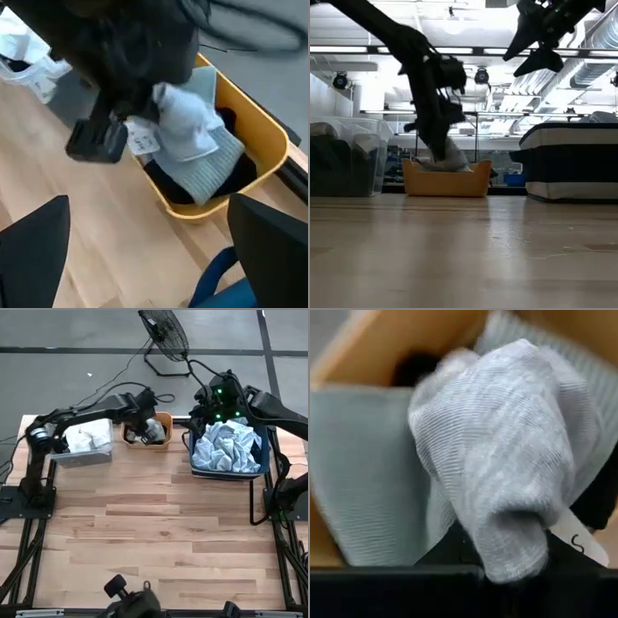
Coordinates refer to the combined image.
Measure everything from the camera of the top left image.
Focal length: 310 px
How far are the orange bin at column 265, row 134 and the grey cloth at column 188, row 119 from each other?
0.089 metres
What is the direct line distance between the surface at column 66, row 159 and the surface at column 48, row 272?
0.386 metres
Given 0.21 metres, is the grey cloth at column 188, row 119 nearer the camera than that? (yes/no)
No
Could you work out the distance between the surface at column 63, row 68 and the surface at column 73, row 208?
0.184 metres
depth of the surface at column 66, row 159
0.452 metres
